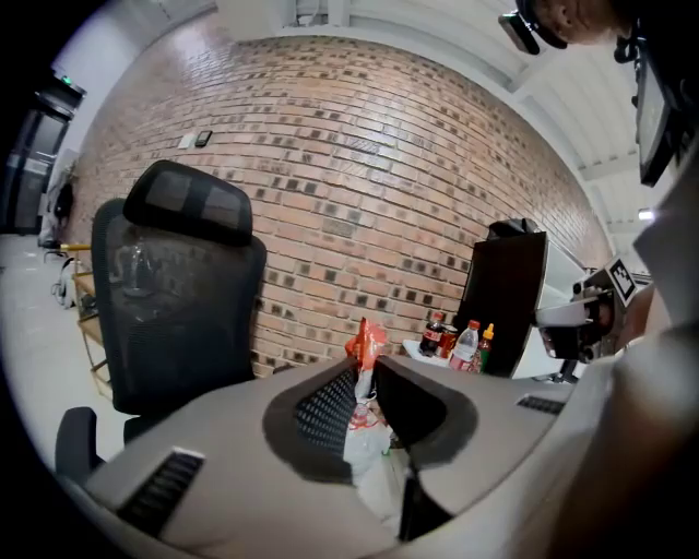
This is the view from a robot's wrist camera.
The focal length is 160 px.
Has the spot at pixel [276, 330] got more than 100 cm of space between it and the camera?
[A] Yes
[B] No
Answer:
B
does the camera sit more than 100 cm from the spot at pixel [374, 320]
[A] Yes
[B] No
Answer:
B
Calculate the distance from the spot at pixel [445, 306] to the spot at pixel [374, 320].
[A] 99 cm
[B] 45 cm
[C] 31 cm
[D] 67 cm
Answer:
C
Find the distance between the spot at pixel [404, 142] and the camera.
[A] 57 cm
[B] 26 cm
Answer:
A
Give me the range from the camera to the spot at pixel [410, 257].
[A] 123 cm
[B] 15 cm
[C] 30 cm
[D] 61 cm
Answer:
D
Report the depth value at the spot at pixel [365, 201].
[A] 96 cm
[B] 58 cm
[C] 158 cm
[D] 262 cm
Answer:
B
